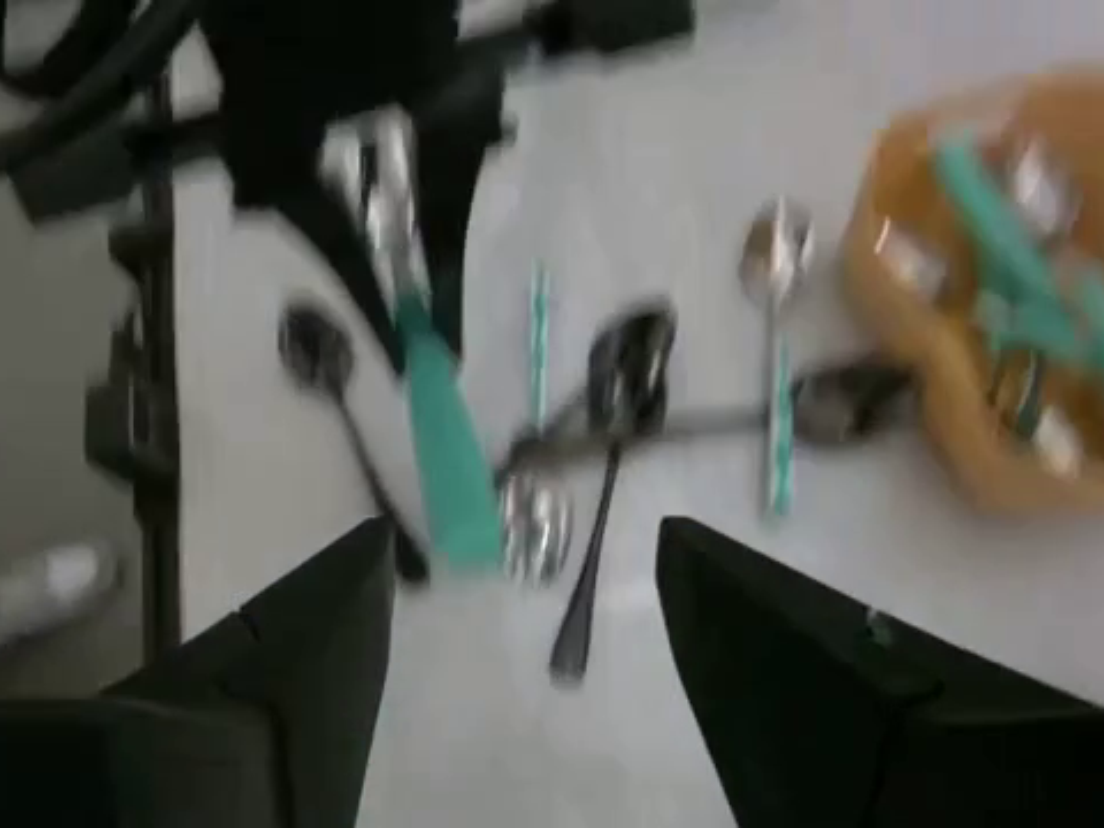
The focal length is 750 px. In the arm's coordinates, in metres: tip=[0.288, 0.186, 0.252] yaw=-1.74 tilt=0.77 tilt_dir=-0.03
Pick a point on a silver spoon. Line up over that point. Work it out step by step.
Silver spoon: pixel (778, 240)
Where the gripper would land: (551, 670)
Offset right in the image: about 0.136 m
Offset up in the image: about 0.224 m
Image right, in the arm's axes = (cos(yaw), sin(yaw)) = (cos(-1.74), sin(-1.74)) = (-0.168, -0.986)
Image up, in the arm's axes = (-sin(yaw), cos(yaw)) = (0.986, -0.168)
Move = offset right * image right + offset up * image up = 0.136 * (-0.168, -0.986) + 0.224 * (0.986, -0.168) = (0.198, -0.172) m
Goal = tip + move = (0.288, 0.186) + (0.198, -0.172) = (0.486, 0.014) m
Length of the move = sqrt(0.198^2 + (-0.172)^2) = 0.262 m
Already lined up (within 0.02 m)? 0.262 >= 0.02, so no
